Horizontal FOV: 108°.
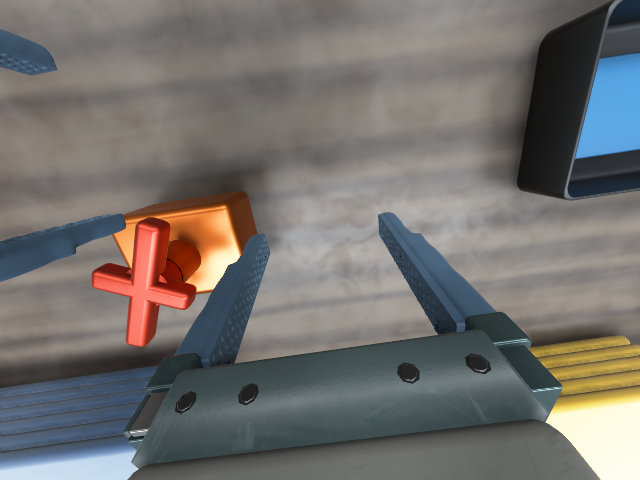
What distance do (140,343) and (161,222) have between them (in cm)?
8.5

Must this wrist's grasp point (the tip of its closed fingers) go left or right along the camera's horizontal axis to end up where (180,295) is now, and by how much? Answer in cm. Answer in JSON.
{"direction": "left", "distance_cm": 8.6}

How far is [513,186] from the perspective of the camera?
0.23m

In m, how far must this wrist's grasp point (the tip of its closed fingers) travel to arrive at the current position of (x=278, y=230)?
0.09

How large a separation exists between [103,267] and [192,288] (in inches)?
1.96

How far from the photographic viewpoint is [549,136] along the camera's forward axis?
0.19 meters

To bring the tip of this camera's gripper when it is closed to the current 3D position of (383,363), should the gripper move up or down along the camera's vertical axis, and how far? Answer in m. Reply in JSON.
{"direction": "down", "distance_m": 0.033}

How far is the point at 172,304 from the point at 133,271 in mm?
28

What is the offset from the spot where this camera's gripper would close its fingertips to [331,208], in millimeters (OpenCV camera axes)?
(10, -28, 67)

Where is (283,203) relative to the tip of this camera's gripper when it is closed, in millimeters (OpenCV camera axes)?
(-38, -32, 63)

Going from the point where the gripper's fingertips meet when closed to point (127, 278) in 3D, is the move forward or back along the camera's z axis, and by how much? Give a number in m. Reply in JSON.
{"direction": "back", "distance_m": 0.032}

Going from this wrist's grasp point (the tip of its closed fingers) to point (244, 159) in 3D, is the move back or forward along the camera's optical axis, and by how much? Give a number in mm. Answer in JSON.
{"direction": "forward", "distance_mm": 47}

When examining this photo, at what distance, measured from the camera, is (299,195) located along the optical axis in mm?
229

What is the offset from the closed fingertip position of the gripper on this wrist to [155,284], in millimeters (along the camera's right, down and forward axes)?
(-100, 31, -29)

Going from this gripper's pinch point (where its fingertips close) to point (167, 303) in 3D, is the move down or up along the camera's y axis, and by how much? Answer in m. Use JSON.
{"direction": "down", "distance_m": 0.043}

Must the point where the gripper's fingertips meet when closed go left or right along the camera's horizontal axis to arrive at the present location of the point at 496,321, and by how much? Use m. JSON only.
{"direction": "right", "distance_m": 0.051}

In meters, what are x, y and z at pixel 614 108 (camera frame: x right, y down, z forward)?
(0.259, -0.115, 0.204)

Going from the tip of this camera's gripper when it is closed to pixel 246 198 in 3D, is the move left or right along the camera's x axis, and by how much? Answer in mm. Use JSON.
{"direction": "left", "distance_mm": 70}

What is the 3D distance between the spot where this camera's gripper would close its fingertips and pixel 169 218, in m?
0.11

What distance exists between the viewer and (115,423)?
232 mm
